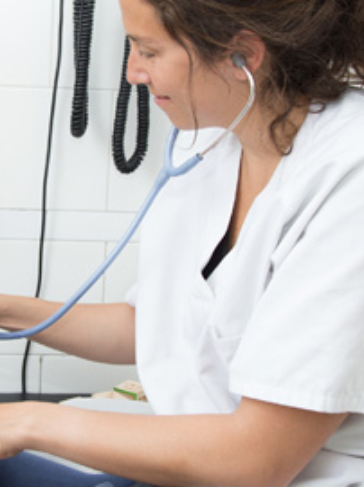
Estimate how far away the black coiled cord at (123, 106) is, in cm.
184.1
